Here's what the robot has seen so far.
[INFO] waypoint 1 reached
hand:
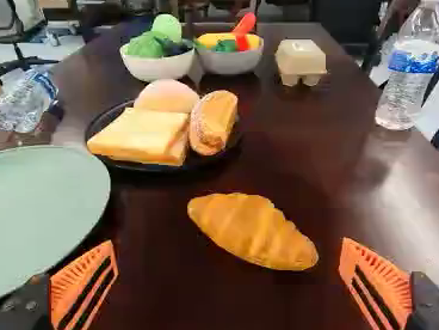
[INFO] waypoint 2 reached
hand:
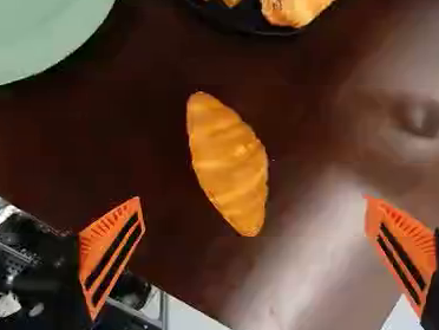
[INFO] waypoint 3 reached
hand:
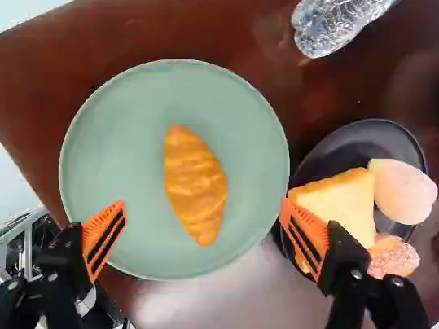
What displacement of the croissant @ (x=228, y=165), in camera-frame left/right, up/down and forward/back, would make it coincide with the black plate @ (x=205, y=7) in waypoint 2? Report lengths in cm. 2.3 left, 14.3 up, 1.9 forward
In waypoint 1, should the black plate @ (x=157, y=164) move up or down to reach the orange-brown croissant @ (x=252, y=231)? down
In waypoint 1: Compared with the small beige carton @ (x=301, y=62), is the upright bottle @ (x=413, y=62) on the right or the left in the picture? right
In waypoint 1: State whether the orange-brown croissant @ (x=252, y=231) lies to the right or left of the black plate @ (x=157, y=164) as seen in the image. right
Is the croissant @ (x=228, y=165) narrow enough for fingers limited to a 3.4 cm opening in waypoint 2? No.
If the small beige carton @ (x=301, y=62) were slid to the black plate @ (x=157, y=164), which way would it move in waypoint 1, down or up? down
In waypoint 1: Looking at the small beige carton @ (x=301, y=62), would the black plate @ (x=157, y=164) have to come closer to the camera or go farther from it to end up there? farther
